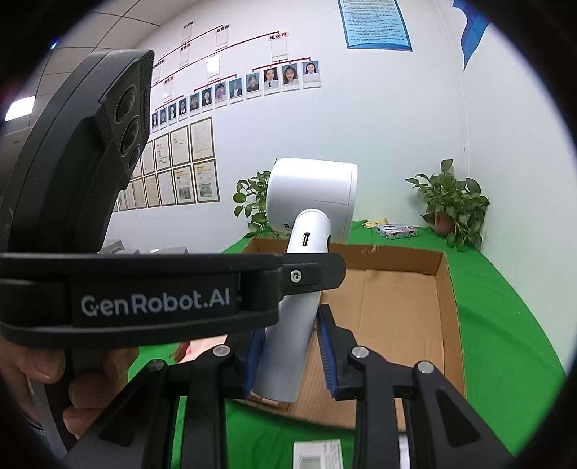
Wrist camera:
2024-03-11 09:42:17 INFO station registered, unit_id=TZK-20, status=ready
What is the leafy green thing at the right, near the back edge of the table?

Plant

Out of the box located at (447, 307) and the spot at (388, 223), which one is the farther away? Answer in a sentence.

Comparing the box located at (447, 307) with the spot at (388, 223), the object at greater depth is the spot at (388, 223).

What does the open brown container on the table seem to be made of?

It seems to be made of cardboard.

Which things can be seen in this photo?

A black gripper holding a white cylindrical object, a hand, an open brown box on a green surface, leafy plants, and framed papers, portraits and a blue poster on the wall.

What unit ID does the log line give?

The unit ID in the log line is TZK-20.

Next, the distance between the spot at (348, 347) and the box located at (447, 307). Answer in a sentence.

The real-world distance between the spot at (348, 347) and the box located at (447, 307) is approximately 36.3 centimetres.

